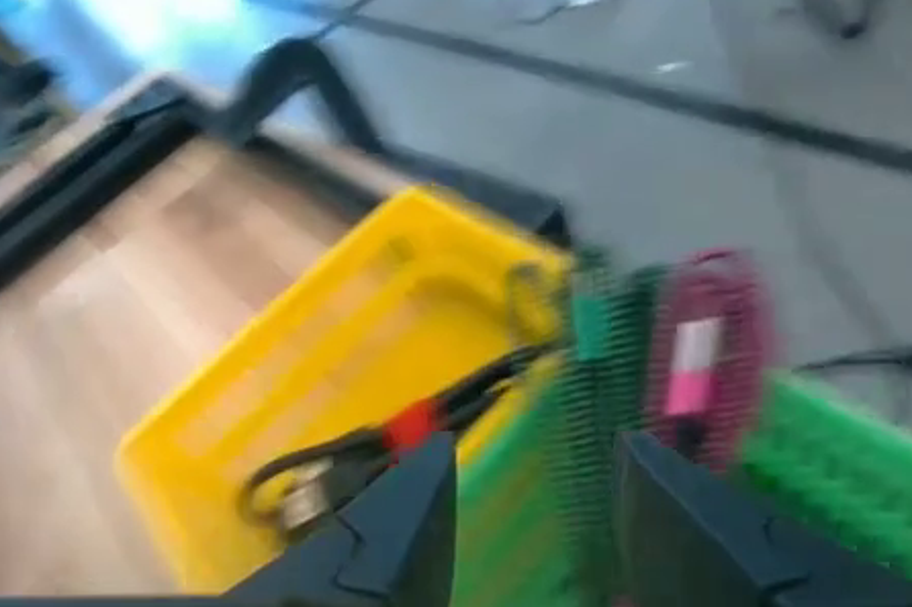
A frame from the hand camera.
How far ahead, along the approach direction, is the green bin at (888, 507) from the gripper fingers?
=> approx. 4.5cm
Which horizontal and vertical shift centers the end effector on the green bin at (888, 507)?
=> right by 9.3cm; down by 4.1cm
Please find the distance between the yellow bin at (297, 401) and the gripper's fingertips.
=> approx. 18.3cm
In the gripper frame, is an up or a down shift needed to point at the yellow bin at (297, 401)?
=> down
